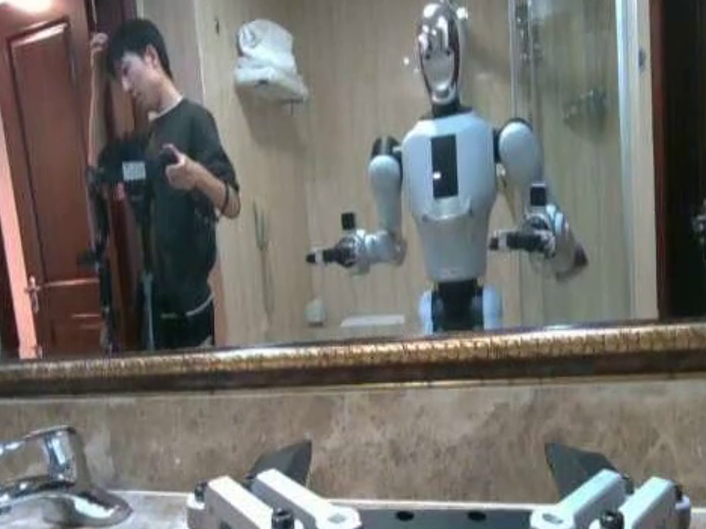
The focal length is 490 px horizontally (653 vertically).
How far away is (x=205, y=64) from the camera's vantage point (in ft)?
8.276

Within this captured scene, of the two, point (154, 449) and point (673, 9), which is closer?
point (154, 449)

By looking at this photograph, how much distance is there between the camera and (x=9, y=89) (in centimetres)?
254.9

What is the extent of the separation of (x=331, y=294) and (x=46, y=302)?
5.330ft

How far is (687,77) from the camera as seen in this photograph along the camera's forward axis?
57.31 inches

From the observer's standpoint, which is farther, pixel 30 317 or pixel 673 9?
pixel 30 317

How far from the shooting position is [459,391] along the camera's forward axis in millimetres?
642

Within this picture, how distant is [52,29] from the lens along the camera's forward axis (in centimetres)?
248.8

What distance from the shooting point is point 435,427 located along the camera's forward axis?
2.155 ft

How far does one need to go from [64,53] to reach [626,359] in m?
2.683

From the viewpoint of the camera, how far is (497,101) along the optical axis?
9.619ft

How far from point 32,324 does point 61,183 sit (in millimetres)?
527

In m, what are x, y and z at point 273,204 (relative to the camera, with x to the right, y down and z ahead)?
(-0.472, -0.270, 3.065)

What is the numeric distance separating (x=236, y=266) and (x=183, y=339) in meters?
0.876

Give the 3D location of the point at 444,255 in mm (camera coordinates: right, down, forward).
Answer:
(283, -19, 1497)

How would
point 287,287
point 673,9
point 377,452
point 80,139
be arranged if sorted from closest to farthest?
point 377,452, point 673,9, point 80,139, point 287,287

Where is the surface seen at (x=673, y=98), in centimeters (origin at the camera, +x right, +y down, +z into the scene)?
(101.7, -39.7, 147.4)

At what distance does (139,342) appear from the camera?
159.3 centimetres

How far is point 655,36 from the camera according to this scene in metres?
1.485

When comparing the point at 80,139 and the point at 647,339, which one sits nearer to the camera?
the point at 647,339

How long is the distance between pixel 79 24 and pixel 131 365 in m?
2.081

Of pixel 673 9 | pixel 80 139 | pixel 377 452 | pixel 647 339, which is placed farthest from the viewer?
pixel 80 139

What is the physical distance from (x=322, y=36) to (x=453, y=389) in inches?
120.18
